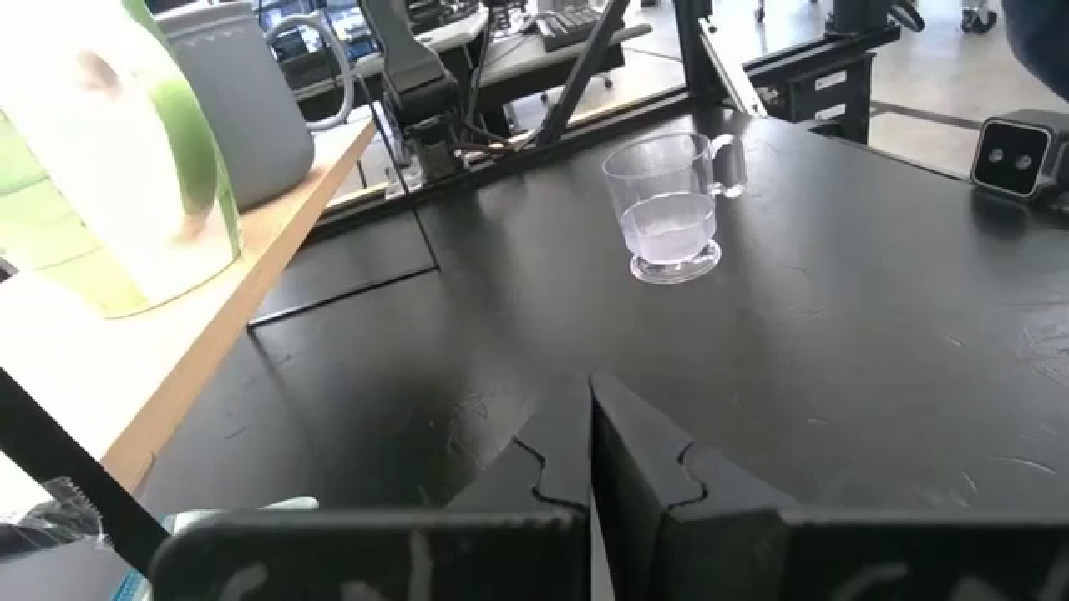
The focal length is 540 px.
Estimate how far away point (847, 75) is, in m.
0.729
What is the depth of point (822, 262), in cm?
34.5
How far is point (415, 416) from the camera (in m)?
0.333
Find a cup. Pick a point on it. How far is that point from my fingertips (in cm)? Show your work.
Where the fingertips would meet: pixel (589, 401), depth ≈ 11.0 cm
Cup: pixel (665, 186), depth ≈ 34.6 cm
Ahead = object depth − fingertip depth = 34.6 − 11.0 = 23.6 cm
Right of the fingertips ≈ 7.1 cm
Down from the fingertips ≈ -9.6 cm
Total distance = √(ahead² + right² + down²) = √(23.6² + 7.1² + (-9.6)²) = 26.4 cm
